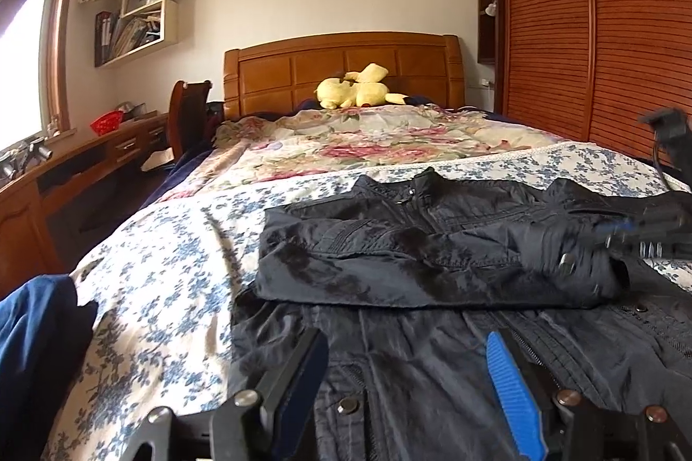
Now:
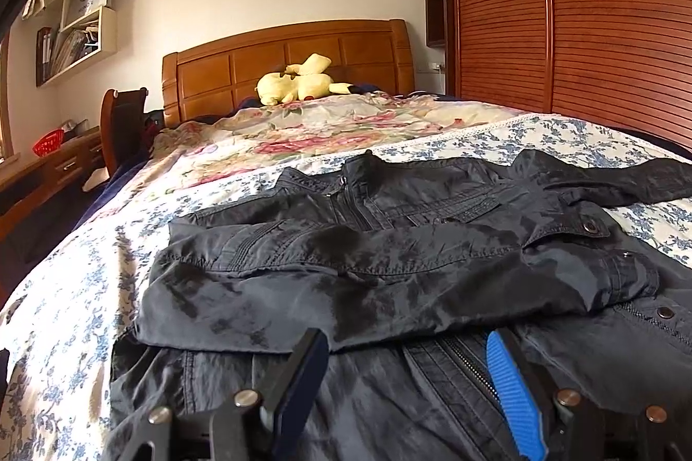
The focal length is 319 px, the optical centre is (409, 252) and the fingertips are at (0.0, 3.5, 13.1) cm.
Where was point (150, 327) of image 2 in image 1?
[271, 287]
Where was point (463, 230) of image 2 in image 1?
[505, 239]
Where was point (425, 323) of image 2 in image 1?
[479, 300]
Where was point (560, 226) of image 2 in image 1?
[576, 244]
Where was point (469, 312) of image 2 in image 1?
[507, 297]
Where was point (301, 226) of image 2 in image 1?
[386, 225]
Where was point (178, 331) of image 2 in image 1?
[298, 291]
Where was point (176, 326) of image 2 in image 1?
[295, 287]
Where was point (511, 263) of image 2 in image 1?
[538, 267]
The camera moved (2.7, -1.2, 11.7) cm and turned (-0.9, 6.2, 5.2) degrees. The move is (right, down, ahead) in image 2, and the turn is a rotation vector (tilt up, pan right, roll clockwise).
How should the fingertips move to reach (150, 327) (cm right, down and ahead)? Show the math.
Same point in image 1: (271, 287)
Lens distortion: too large to triangulate
Depth ≈ 18.8 cm
Right of the camera ≈ -20.8 cm
Down from the camera ≈ 6.0 cm
Offset = (right, down, depth) - fingertips = (-20.8, 6.0, 18.8) - (0.0, 3.5, 13.1) = (-20.8, 2.5, 5.7) cm
Would the fingertips close on that exact spot? no
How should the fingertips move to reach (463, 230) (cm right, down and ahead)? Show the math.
Same point in image 1: (505, 239)
Lens distortion: small
With the camera's turn undone = (505, 239) rotated by (0.9, -6.2, -5.2) degrees = (467, 227)
Shift in x = 467 - 463 = 4 px, too small to triangulate
Depth ≈ 31.2 cm
Right of the camera = (x - centre x) * depth / focal length = (463 - 409) * 31.2 / 319 = 5.3 cm
Down from the camera = (y - centre y) * depth / focal length = (230 - 252) * 31.2 / 319 = -2.2 cm
Offset = (right, down, depth) - fingertips = (5.3, -2.2, 31.2) - (0.0, 3.5, 13.1) = (5.3, -5.7, 18.1) cm
Would the fingertips close on that exact spot? no
